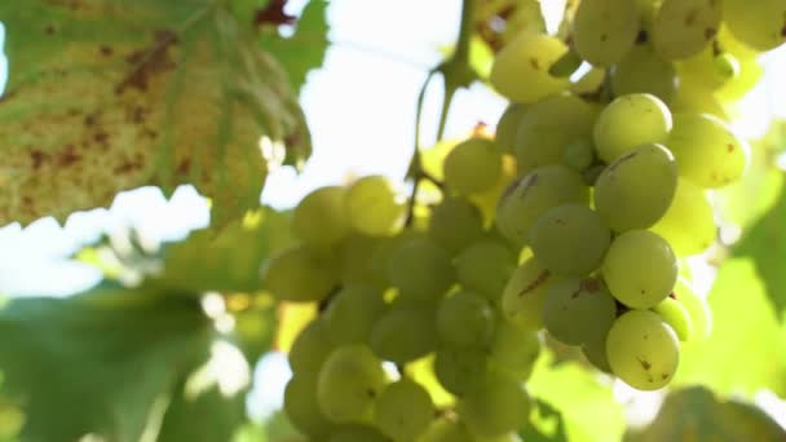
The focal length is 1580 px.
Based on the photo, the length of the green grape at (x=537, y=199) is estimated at 0.7 in.
